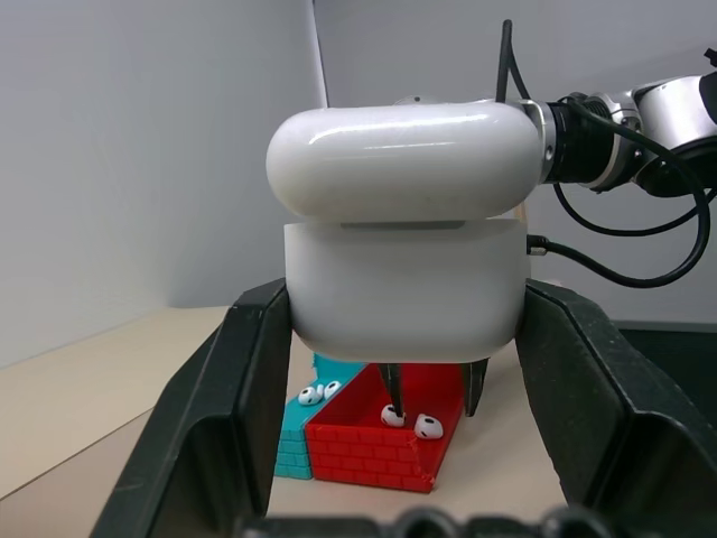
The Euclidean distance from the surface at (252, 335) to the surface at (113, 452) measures 33.0 centimetres.
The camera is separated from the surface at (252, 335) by 7.4 centimetres.
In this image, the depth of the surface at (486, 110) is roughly 7.3 centimetres.
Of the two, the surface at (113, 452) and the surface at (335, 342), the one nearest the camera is the surface at (335, 342).
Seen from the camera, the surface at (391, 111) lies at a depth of 7.5 centimetres.
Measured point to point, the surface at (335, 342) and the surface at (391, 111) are 4.7 centimetres apart.
